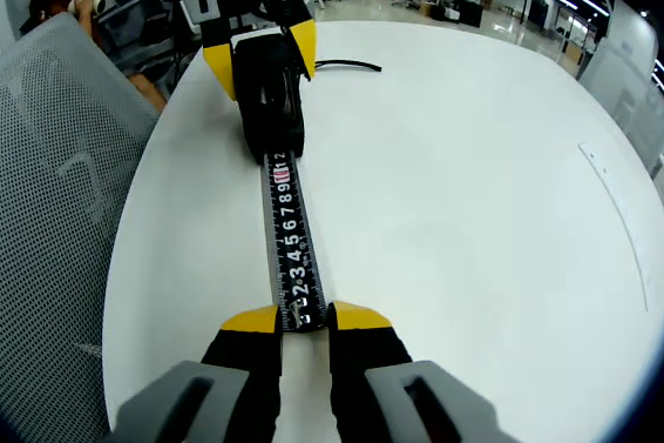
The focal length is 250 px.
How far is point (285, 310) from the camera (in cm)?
11.5
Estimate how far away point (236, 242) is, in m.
0.155
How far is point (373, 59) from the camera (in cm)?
31.3
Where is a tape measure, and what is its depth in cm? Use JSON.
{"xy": [302, 302], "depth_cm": 11.9}
